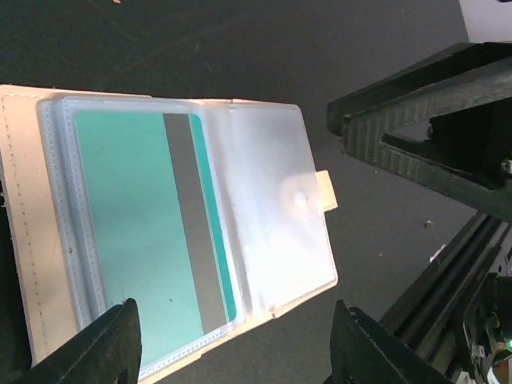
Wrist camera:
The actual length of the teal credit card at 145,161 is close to 9 cm.
